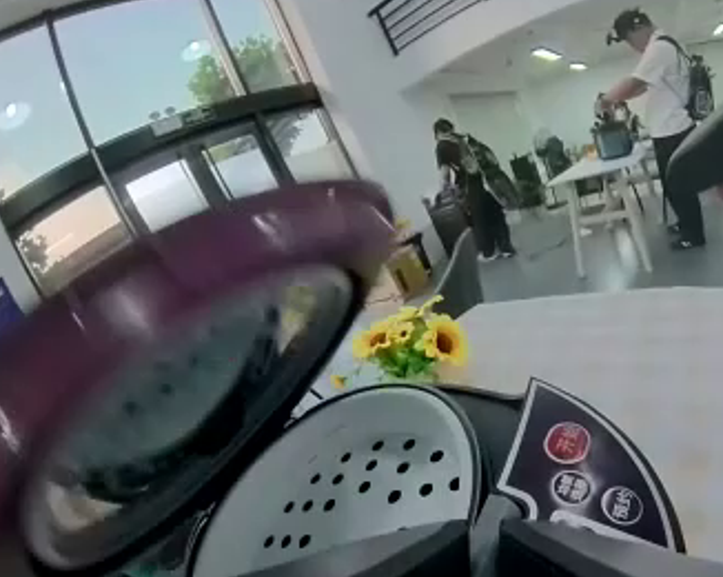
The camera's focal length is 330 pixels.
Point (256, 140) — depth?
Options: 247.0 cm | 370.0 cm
370.0 cm
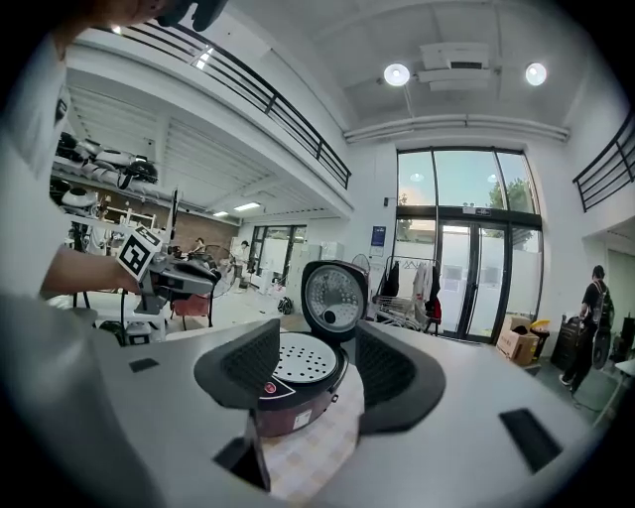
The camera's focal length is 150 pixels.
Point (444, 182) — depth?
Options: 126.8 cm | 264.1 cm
264.1 cm
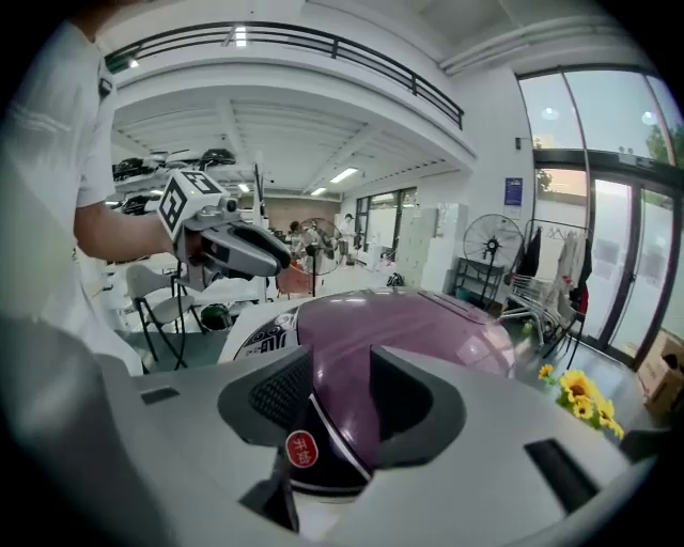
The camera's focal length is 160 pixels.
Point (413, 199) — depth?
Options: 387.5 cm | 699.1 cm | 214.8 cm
387.5 cm
